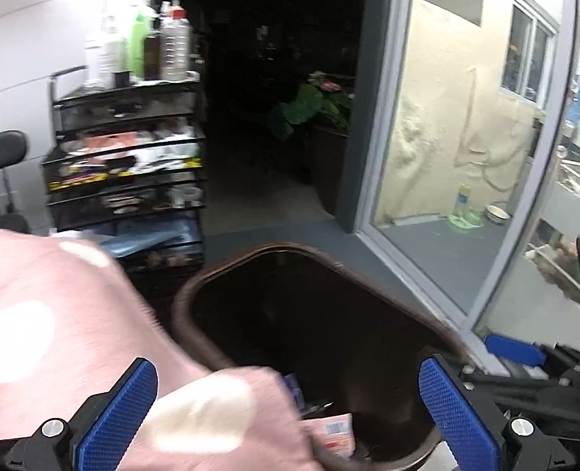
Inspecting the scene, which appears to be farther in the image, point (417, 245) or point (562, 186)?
point (417, 245)

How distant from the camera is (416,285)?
1.390 m

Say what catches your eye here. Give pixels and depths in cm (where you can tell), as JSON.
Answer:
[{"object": "pink spotted blanket", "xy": [37, 336], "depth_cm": 18.5}, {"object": "black wire-mesh rack", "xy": [125, 175]}]

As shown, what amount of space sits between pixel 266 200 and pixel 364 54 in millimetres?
1082

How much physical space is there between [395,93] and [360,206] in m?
0.607

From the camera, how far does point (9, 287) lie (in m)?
0.212

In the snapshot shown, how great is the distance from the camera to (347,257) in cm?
158.1

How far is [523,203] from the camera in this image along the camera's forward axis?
2.722ft

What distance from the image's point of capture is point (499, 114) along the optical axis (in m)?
1.715

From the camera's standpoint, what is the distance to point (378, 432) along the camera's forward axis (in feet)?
1.401

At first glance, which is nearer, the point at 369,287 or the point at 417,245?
the point at 369,287

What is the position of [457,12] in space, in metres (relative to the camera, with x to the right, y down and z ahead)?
(0.853, -1.178, 1.242)

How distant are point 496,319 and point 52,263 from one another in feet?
4.224

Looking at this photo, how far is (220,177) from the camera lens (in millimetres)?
2370

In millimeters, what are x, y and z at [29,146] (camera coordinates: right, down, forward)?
(-963, -359, 905)

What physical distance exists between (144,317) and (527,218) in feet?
3.420

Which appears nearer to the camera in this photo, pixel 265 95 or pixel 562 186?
pixel 562 186

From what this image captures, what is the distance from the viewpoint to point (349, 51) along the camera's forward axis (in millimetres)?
2329
